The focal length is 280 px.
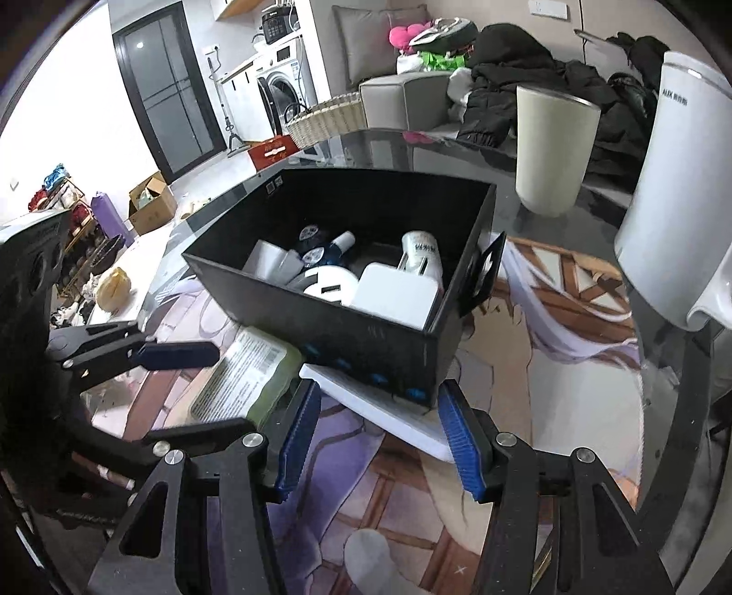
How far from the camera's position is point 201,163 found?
2.177 metres

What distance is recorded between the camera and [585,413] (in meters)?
0.124

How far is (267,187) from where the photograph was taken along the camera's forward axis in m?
0.197

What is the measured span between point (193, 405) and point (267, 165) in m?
1.436

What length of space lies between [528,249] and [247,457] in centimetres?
23.7

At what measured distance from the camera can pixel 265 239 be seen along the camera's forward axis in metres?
0.210

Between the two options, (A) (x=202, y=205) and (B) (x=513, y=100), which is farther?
(A) (x=202, y=205)

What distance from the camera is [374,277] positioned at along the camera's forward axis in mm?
153

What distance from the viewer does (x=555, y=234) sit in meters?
0.222

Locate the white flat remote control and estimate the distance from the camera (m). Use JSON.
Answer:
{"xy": [389, 410], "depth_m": 0.128}

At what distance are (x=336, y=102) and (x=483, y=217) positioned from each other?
53.77 inches

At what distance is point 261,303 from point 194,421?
0.088m

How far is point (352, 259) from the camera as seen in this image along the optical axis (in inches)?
8.62

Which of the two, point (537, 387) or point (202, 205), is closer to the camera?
point (537, 387)

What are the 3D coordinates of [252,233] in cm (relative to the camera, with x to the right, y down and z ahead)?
(-9.9, -6.6, 19.7)

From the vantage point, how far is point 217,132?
207.3 cm

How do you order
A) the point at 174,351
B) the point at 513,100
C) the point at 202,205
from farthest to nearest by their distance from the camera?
1. the point at 202,205
2. the point at 513,100
3. the point at 174,351

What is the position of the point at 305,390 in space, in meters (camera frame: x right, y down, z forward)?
(-0.029, 0.028, 0.104)
